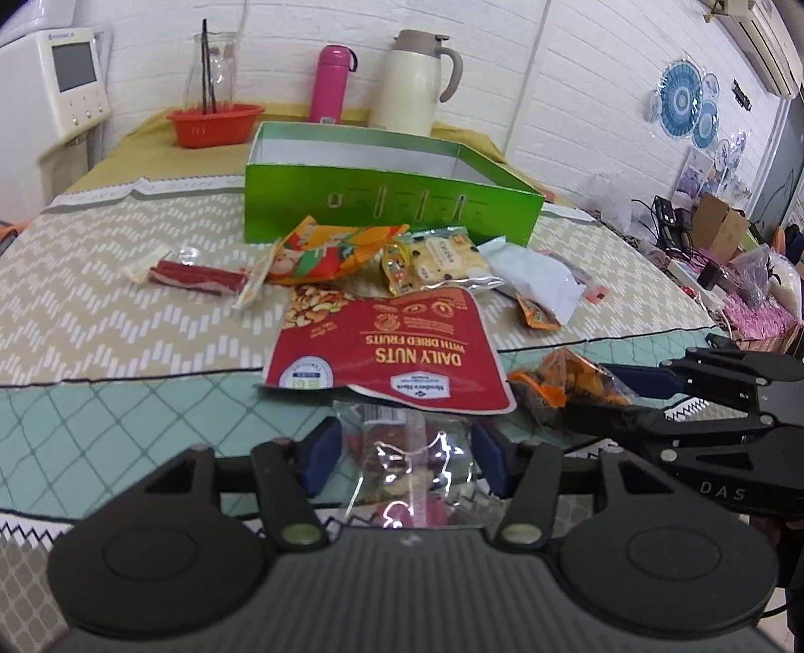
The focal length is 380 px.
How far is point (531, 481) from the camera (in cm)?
7.8
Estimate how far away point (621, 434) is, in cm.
14.8
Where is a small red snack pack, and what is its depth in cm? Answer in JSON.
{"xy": [420, 350], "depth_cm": 20.3}
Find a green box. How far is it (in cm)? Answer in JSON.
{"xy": [330, 173], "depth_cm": 26.5}
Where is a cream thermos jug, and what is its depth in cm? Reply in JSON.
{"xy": [406, 103], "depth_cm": 61.7}
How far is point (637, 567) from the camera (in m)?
0.04
